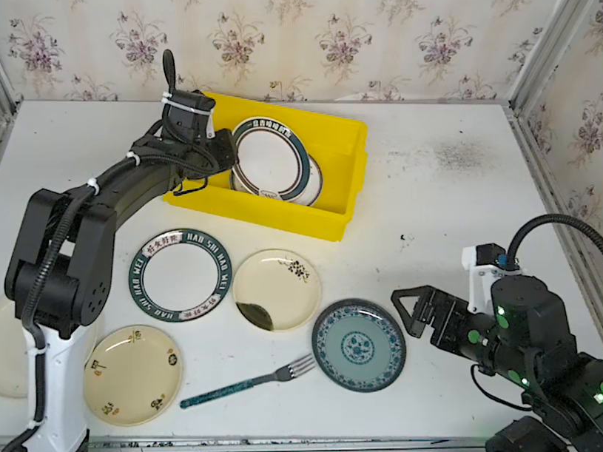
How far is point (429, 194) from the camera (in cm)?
110.0
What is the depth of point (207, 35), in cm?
117.6
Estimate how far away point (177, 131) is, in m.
0.802
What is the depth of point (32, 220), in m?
0.561
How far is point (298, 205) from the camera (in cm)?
102.4
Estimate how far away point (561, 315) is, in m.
0.556
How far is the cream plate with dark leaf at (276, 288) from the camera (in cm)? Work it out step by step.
Actual size: about 14.7 cm
Endpoints: (246, 258), (306, 318)
Apparent size = sqrt((306 - 246)^2 + (318 - 258)^2) = 85 px
Focal length: about 540 px
Depth = focal length * actual size / apparent size = 540 * 14.7 / 85 = 93.4 cm
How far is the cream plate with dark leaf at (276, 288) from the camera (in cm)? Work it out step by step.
Actual size: about 15.2 cm
Endpoints: (246, 318), (306, 258)
Apparent size = sqrt((306 - 246)^2 + (318 - 258)^2) = 85 px
Depth = focal length * actual size / apparent size = 540 * 15.2 / 85 = 96.6 cm
